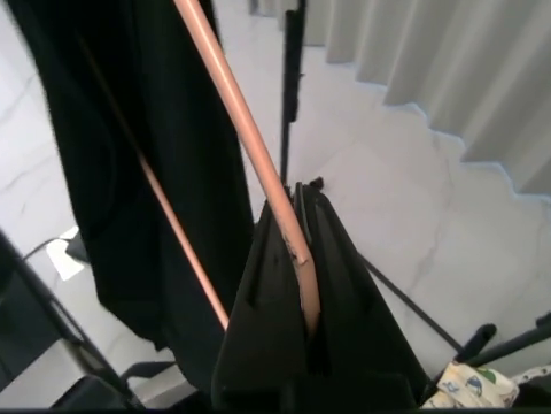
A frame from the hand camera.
Query: Of pixel [6, 359] and pixel [529, 75], is the latter farther from the camera? (yes/no)
Result: yes
Query: From this vantage point, how far off is pixel [393, 79]? Round it.
Result: roughly 5 feet
Query: At what distance from the camera does pixel [410, 25] appear? Round it.
Result: roughly 4 feet
Query: What's the depth to pixel [354, 155]? Round it.
Result: roughly 5 feet
Query: Estimate how far from the lens pixel [2, 71] is. Round it.
Result: roughly 6 feet
